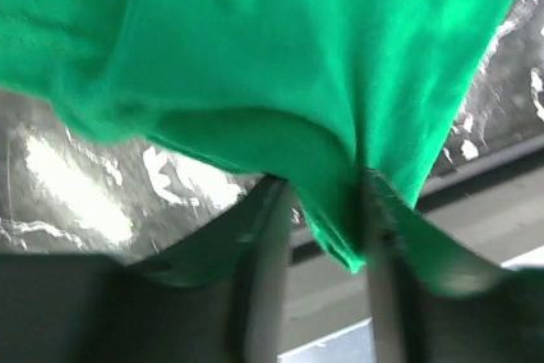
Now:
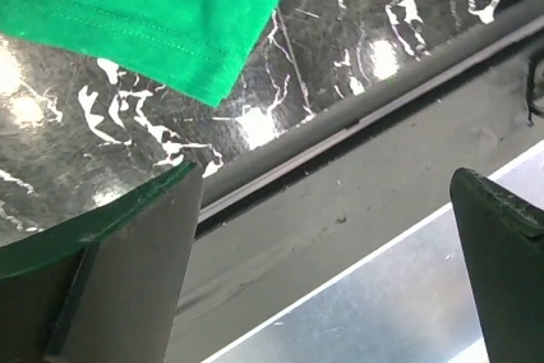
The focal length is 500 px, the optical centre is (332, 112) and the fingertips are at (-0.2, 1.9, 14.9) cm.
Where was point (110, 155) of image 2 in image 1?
[173, 213]
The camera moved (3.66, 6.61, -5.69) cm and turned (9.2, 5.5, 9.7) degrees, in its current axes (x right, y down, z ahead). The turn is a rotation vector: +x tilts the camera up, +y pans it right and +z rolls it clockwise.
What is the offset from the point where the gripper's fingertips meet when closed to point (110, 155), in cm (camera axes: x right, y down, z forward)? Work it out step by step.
In image 1: (173, 213)
Lens distortion: small
Without the rotation = (173, 213) rotated by (-9.2, -5.5, -9.7) degrees = (137, 338)
Disparity in y = 338 − 155 = 183 px
Pixels from centre = 338 − 112 = 226 px
Depth = (focal length × move down − pixels from centre × move ahead) / disparity = (500 × 6.61 − 226 × (-5.69)) / 183 = (3305 − (-1285.94)) / 183 = 4590.94 / 183 = 25.1 cm
Right of the camera ≈ -11.3 cm
Down from the camera ≈ 2.2 cm
From the fingertips = (right, down, depth) − fingertips = (-11.3, 2.2, 25.1) − (-0.2, 1.9, 14.9) = (-11.1, 0.3, 10.2) cm
Would the fingertips close on that exact spot? no
